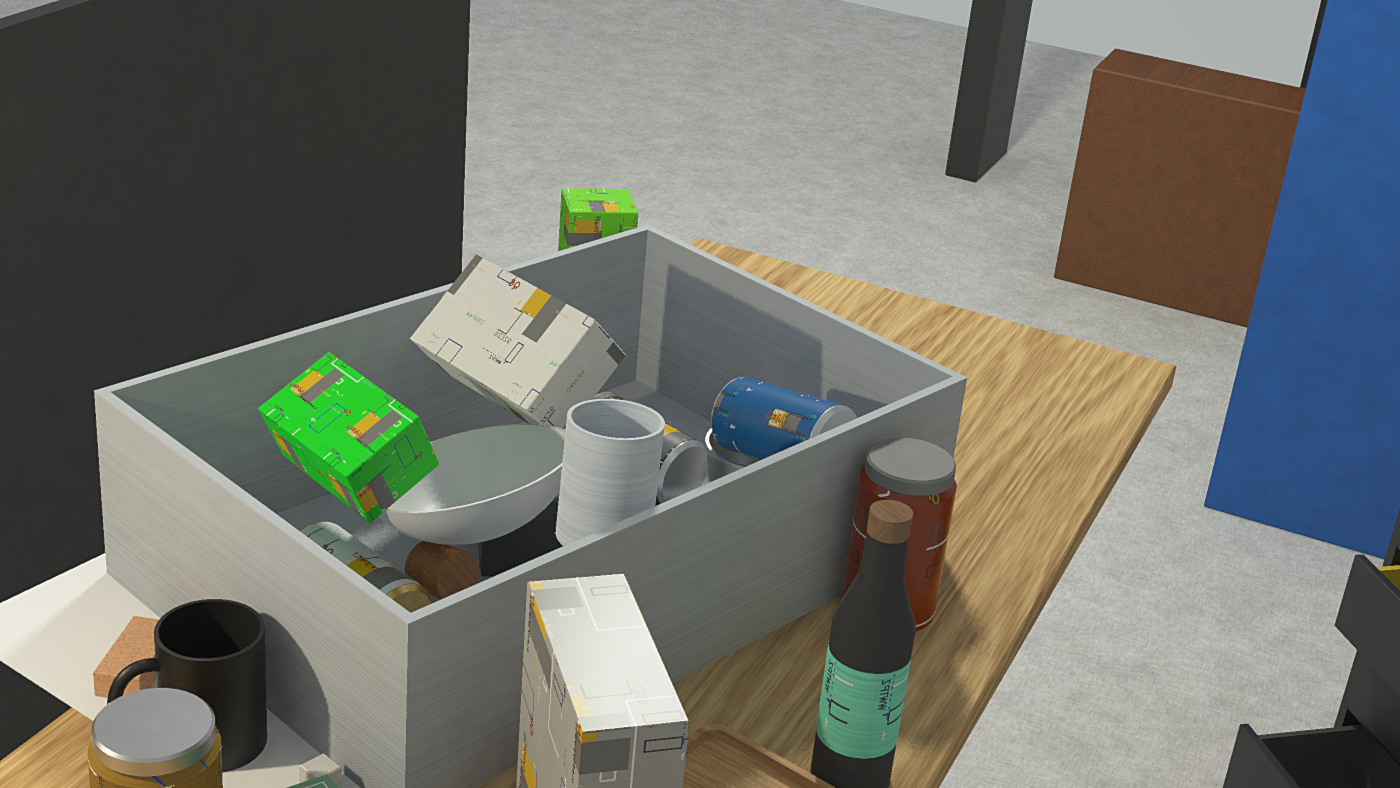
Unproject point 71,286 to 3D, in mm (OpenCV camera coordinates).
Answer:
(-593, -101, 1794)

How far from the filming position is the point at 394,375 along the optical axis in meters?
1.700

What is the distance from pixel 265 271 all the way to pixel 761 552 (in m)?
0.811

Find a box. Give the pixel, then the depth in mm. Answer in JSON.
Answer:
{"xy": [349, 436], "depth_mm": 1457}

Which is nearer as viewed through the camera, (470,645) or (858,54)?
(470,645)

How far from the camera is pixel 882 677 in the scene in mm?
1342

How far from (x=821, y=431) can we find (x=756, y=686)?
223 millimetres

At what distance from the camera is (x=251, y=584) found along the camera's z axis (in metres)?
1.390

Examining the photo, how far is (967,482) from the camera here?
1.826 m

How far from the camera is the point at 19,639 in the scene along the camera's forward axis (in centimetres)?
147.6

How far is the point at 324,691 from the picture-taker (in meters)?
1.356

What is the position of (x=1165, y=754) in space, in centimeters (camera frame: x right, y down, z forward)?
(67.5, 52.3, 275.7)

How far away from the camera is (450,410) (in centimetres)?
176.9

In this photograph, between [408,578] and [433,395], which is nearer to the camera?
[408,578]

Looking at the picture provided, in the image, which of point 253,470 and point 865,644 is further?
point 253,470

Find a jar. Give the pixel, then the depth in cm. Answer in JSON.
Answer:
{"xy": [155, 742], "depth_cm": 122.6}

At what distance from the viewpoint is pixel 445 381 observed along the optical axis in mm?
1749

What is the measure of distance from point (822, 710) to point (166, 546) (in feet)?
1.714

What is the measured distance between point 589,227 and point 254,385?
0.414m
